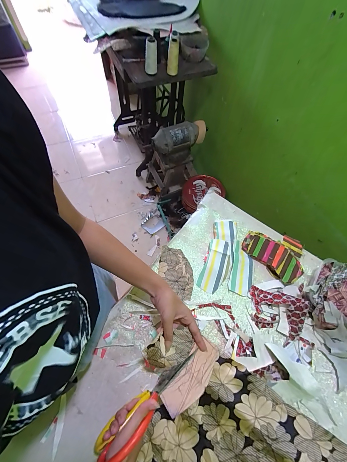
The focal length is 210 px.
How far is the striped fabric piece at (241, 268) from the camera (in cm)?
51.5
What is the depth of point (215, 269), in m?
0.502
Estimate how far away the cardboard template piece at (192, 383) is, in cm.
38.6
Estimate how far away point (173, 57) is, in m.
0.831
